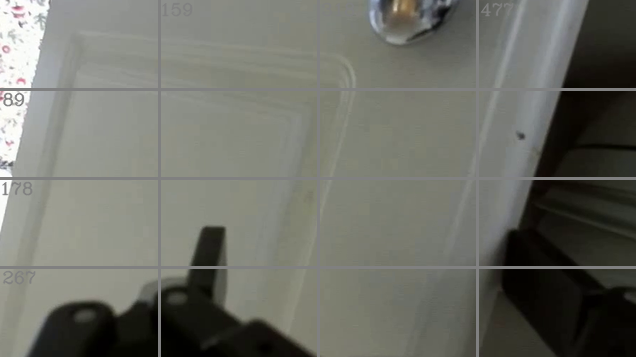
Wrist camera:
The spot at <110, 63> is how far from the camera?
From where the picture was taken, the spot at <110, 63> is about 30.8 cm away.
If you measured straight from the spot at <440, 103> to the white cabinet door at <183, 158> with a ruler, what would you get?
The actual distance between the spot at <440, 103> and the white cabinet door at <183, 158> is close to 13.5 cm.
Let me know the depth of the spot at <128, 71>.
The estimated depth of the spot at <128, 71> from the camera is 29.3 cm.
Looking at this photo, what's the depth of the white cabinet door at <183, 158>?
The white cabinet door at <183, 158> sits 25.1 cm from the camera.
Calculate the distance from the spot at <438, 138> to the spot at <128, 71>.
The distance from the spot at <438, 138> to the spot at <128, 71> is 20.0 cm.
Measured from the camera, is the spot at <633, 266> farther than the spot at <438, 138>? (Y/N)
Y
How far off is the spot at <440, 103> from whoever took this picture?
The spot at <440, 103> is at a depth of 16.7 cm.
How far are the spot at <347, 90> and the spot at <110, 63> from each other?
From the spot at <347, 90> to the spot at <110, 63> it is 18.4 cm.
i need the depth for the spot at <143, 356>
From where the picture was taken, the spot at <143, 356> is about 10.9 cm away.
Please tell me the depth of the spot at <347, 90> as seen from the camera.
The z-distance from the camera to the spot at <347, 90> is 19.1 cm.
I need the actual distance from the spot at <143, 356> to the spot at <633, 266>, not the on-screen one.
The distance separating the spot at <143, 356> and the spot at <633, 266> is roughly 17.9 cm.
